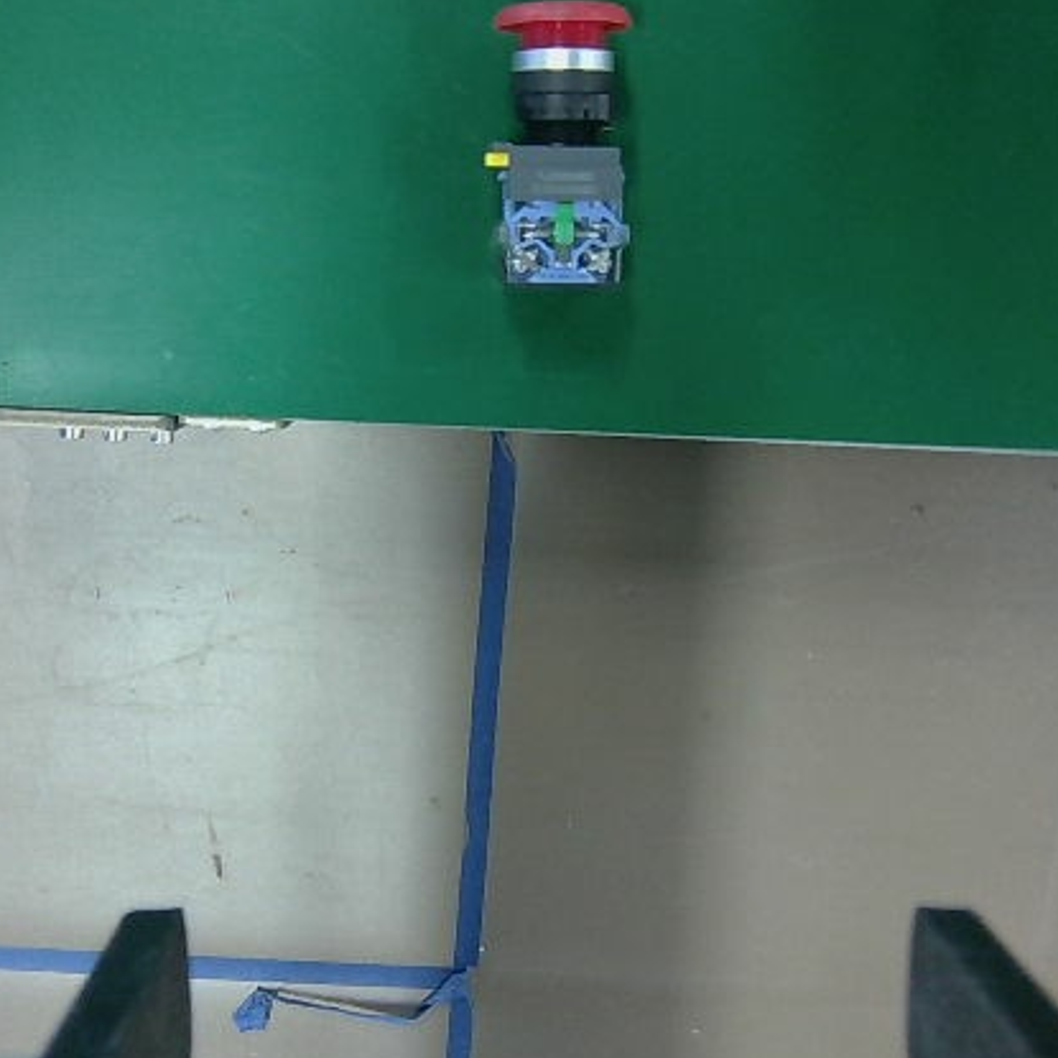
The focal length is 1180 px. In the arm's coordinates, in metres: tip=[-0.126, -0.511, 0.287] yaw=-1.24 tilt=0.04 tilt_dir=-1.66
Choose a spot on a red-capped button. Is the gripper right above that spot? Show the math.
Red-capped button: pixel (544, 24)
Where the gripper would land: (479, 558)
Error right in the image ≈ 0.020 m
Error up in the image ≈ 0.174 m
Image right, in the arm's axes = (cos(yaw), sin(yaw)) = (cos(-1.24), sin(-1.24)) = (0.325, -0.946)
Image up, in the arm's axes = (-sin(yaw), cos(yaw)) = (0.946, 0.325)
Move = error right × image right + error up × image up = 0.020 × (0.325, -0.946) + 0.174 × (0.946, 0.325) = (0.171, 0.038) m
Goal = tip + move = (-0.126, -0.511) + (0.171, 0.038) = (0.045, -0.473) m
Length of the move = √(0.171² + 0.038²) = 0.175 m
Lined up (within 0.02 m)? 0.175 ≥ 0.02, so no
